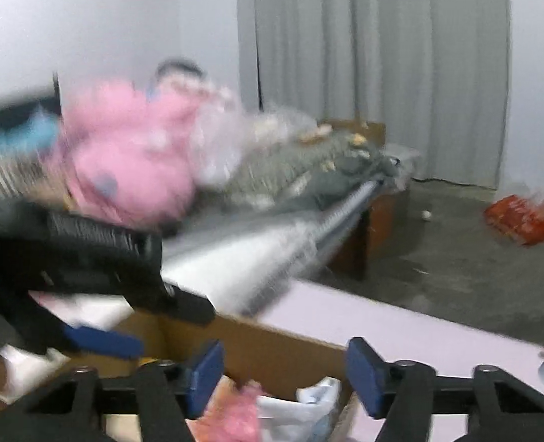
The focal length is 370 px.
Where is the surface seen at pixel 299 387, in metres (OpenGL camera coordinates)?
(0.021, -0.133, -0.280)

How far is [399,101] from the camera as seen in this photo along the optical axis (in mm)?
2531

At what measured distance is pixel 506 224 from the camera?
1.712m

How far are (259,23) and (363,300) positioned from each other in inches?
112.79

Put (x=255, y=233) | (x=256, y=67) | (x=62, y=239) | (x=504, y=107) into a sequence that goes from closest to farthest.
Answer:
(x=62, y=239) → (x=255, y=233) → (x=504, y=107) → (x=256, y=67)

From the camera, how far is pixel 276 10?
106.10 inches

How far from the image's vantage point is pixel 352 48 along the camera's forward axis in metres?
2.575

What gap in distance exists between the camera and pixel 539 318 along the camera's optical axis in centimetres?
107.1

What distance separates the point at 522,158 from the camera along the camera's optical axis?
2069 mm

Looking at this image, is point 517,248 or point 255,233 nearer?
point 255,233

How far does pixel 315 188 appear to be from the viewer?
769 millimetres

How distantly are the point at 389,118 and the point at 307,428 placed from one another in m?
2.718

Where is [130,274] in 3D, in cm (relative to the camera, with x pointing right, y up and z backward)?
(-5.5, -2.0, -13.7)

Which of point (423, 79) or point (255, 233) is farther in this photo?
point (423, 79)

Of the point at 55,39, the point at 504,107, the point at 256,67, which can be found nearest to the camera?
the point at 55,39

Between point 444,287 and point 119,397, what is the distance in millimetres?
1441

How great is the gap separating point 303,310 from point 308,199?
11.06 inches

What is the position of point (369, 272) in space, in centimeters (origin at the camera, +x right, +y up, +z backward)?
(39.1, -20.4, -146.3)

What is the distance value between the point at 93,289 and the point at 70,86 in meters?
2.437

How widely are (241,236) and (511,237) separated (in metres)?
1.709

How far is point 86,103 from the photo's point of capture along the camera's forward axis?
87.7 cm

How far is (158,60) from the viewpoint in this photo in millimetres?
2631

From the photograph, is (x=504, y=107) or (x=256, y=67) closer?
(x=504, y=107)
